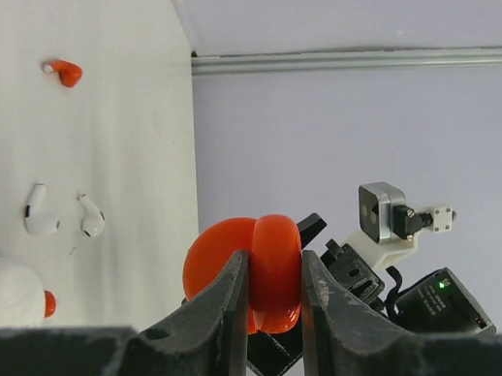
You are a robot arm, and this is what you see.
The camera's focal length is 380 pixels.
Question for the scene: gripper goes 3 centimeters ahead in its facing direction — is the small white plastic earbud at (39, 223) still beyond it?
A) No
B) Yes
B) Yes
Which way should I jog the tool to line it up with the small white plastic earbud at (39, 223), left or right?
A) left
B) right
A) left
